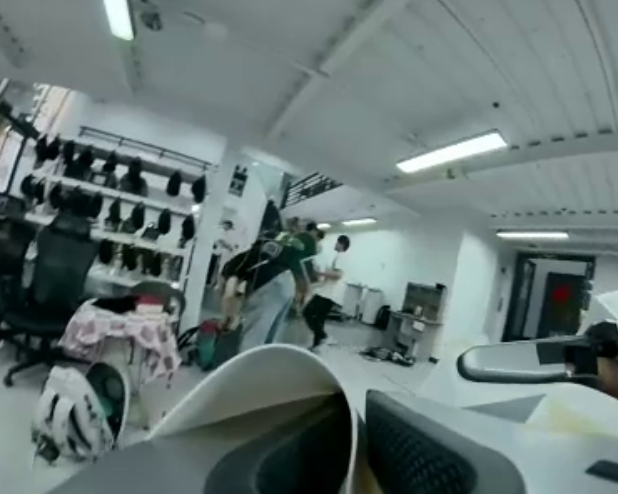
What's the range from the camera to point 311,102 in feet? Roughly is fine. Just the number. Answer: 9
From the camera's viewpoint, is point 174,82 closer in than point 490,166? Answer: nope
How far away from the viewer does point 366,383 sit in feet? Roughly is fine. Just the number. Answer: 9
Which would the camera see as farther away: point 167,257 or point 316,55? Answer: point 167,257
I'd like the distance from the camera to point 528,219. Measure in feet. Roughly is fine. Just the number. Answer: 11
